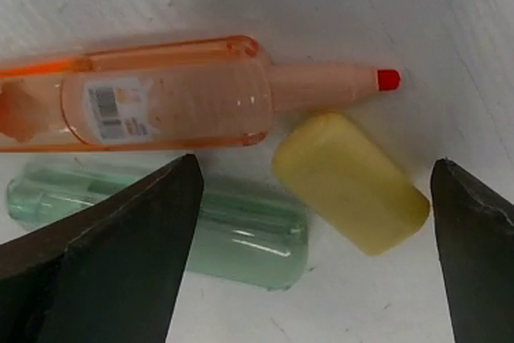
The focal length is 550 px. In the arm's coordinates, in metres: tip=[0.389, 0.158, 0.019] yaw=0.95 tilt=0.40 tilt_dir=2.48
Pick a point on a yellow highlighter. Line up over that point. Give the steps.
Yellow highlighter: at (327, 161)
Going straight down, the gripper lands at: (315, 168)
Offset right in the picture ≈ 0.003 m
Offset up in the picture ≈ 0.012 m
Picture right, in the arm's axes = (cos(yaw), sin(yaw)) = (cos(0.95), sin(0.95)) = (0.582, 0.813)
Picture up, in the arm's axes = (-sin(yaw), cos(yaw)) = (-0.813, 0.582)
Move = offset right × picture right + offset up × picture up = 0.003 × (0.582, 0.813) + 0.012 × (-0.813, 0.582) = (-0.008, 0.009) m
Target = tip + move = (0.389, 0.158) + (-0.008, 0.009) = (0.381, 0.167) m
Distance to move = √((-0.008)² + 0.009²) = 0.012 m
Already lined up (within 0.02 m)? 0.012 < 0.02, so yes
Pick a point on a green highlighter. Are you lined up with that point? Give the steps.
Green highlighter: at (249, 239)
Going straight down, the gripper lands at: (315, 168)
Offset right in the picture ≈ -0.019 m
Offset up in the picture ≈ -0.017 m
Picture right, in the arm's axes = (cos(yaw), sin(yaw)) = (cos(0.95), sin(0.95)) = (0.582, 0.813)
Picture up, in the arm's axes = (-sin(yaw), cos(yaw)) = (-0.813, 0.582)
Move = offset right × picture right + offset up × picture up = -0.019 × (0.582, 0.813) + (-0.017) × (-0.813, 0.582) = (0.003, -0.025) m
Target = tip + move = (0.389, 0.158) + (0.003, -0.025) = (0.392, 0.133) m
Distance to move = √(0.003² + (-0.025)²) = 0.025 m
Lined up (within 0.02 m)? 0.025 ≥ 0.02, so no
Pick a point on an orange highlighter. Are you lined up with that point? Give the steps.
Orange highlighter: at (200, 93)
Going straight down, the gripper lands at: (315, 168)
Offset right in the picture ≈ -0.027 m
Offset up in the picture ≈ 0.029 m
Picture right, in the arm's axes = (cos(yaw), sin(yaw)) = (cos(0.95), sin(0.95)) = (0.582, 0.813)
Picture up, in the arm's axes = (-sin(yaw), cos(yaw)) = (-0.813, 0.582)
Move = offset right × picture right + offset up × picture up = -0.027 × (0.582, 0.813) + 0.029 × (-0.813, 0.582) = (-0.039, -0.005) m
Target = tip + move = (0.389, 0.158) + (-0.039, -0.005) = (0.350, 0.153) m
Distance to move = √((-0.039)² + (-0.005)²) = 0.039 m
Lined up (within 0.02 m)? 0.039 ≥ 0.02, so no
